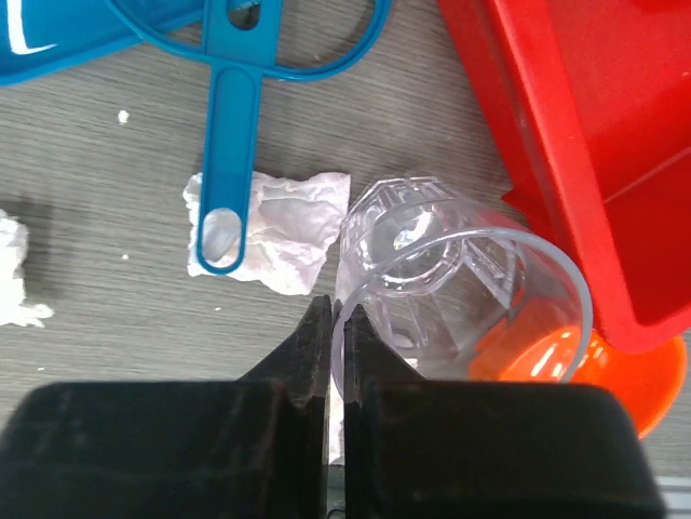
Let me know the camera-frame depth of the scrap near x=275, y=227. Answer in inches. 7.4 inches
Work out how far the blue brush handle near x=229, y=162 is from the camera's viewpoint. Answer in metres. 0.156 metres
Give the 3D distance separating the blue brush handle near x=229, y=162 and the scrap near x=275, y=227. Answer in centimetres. 4.0 centimetres
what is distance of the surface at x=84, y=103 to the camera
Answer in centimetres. 16.4 centimetres
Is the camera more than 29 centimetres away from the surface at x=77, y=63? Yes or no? no
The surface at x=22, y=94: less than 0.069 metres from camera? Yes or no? no
